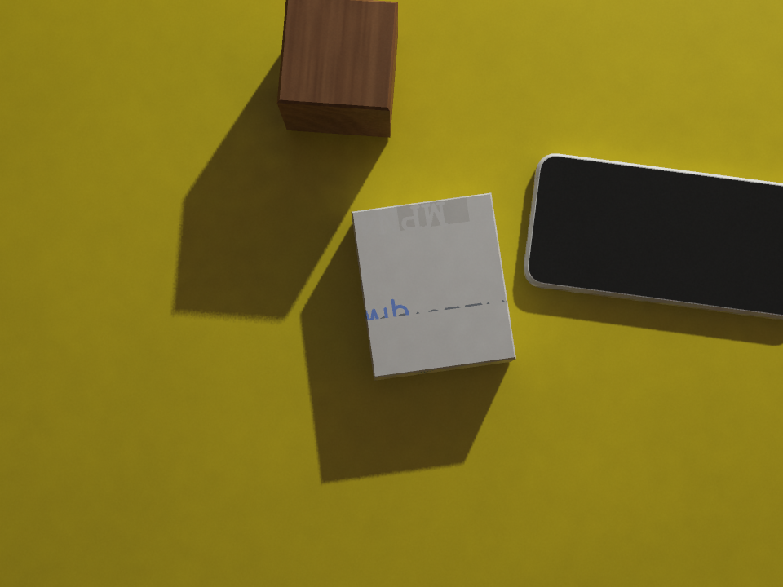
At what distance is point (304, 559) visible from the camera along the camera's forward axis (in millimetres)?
598

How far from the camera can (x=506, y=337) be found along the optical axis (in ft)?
1.911

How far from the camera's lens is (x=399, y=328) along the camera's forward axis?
0.583 metres

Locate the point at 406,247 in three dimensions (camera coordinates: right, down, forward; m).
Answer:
(0.008, -0.023, 0.588)

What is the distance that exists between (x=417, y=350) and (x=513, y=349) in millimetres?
48

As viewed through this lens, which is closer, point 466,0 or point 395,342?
point 395,342

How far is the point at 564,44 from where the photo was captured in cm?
62.9

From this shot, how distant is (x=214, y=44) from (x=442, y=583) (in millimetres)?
307

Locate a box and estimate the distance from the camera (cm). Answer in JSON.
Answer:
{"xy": [433, 286], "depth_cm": 58.6}

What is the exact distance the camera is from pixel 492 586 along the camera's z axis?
1.956 feet

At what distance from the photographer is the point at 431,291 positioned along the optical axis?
0.585 metres

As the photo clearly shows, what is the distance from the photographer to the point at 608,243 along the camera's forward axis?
1.994 feet

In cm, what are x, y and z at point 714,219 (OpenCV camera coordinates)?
(16.7, -3.8, 60.9)

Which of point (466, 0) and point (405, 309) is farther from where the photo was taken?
point (466, 0)

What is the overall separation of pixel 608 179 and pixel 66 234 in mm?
284

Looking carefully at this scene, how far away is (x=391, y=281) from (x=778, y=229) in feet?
0.667

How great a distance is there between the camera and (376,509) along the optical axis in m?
0.601
